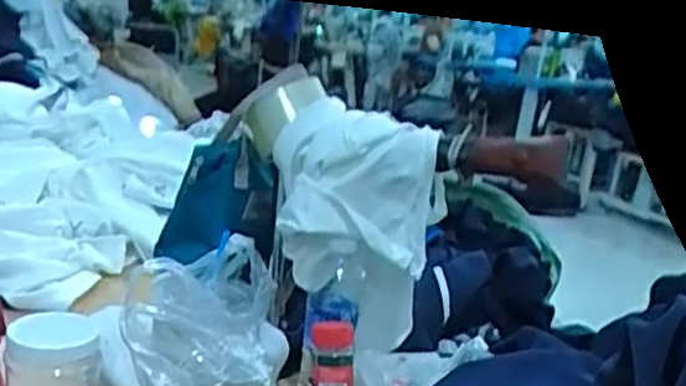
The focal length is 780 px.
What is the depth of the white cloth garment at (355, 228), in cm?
90.6
